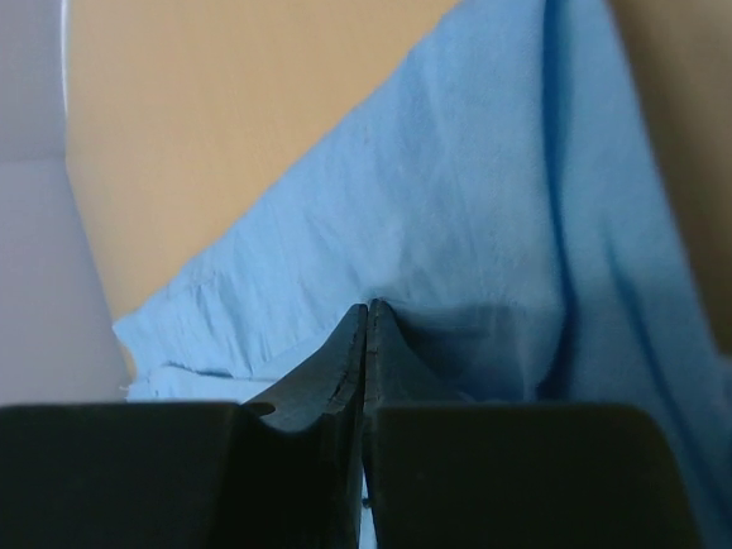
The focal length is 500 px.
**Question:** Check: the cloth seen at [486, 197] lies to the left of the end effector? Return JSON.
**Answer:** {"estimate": false}

